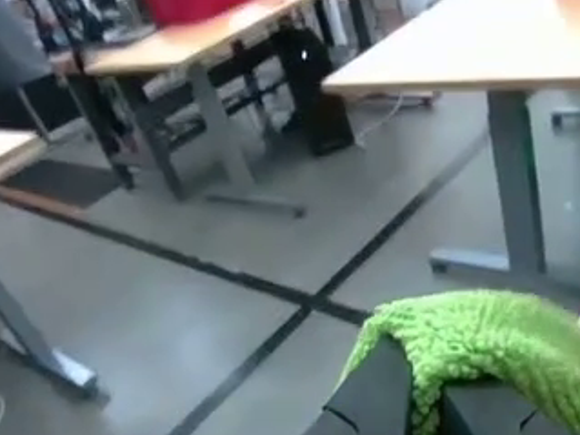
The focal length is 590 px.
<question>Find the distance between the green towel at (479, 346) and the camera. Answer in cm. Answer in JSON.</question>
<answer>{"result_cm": 8.5}</answer>
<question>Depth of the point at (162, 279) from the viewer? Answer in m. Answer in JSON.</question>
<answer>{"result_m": 2.696}</answer>
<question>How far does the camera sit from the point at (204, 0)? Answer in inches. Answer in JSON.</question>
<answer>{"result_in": 110.9}</answer>
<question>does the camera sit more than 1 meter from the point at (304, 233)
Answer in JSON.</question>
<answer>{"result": true}</answer>
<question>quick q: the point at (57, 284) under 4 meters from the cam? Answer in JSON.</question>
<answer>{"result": true}</answer>
